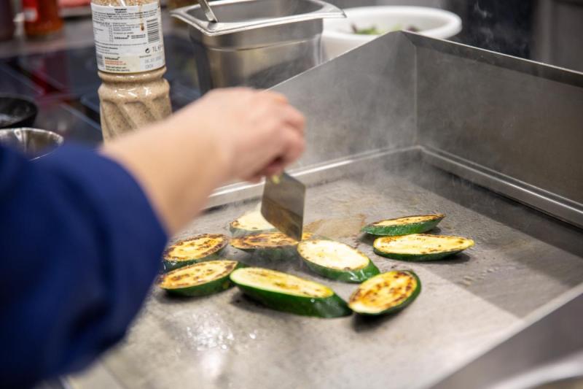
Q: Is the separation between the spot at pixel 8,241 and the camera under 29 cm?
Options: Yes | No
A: No
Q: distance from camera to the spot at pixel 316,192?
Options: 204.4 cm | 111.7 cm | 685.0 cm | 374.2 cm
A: 111.7 cm
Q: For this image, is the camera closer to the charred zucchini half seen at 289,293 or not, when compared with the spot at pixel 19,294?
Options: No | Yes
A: No
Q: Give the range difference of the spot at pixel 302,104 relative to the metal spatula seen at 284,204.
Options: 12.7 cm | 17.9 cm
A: 17.9 cm
